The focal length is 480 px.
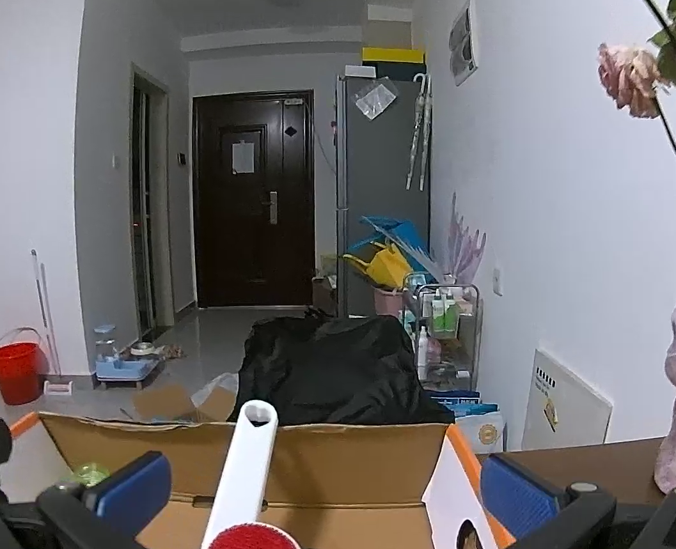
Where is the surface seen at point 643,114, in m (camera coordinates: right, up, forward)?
(0.248, 0.141, 0.318)

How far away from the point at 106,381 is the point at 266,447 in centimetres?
254.3

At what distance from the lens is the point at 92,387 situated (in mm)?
2399

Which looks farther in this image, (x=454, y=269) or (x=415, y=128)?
(x=415, y=128)

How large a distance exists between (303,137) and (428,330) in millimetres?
3132

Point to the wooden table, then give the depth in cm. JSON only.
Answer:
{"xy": [614, 471], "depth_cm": 35.0}

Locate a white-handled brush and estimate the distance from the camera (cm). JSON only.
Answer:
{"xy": [242, 497], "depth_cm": 23.8}

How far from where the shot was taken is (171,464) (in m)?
0.32

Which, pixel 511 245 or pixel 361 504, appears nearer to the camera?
pixel 361 504

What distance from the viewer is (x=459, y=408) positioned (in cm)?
155.8

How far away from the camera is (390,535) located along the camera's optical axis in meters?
0.29

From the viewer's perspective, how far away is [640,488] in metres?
0.32

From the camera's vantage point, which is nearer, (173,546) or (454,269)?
(173,546)

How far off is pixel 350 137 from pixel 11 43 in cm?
218.3

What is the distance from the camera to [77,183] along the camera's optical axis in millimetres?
2323

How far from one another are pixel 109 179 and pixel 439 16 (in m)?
2.19

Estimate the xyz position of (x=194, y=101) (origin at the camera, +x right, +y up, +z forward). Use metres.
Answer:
(-1.370, 1.724, 4.307)

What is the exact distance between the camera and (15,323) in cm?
231.6

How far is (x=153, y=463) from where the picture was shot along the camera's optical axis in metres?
0.11
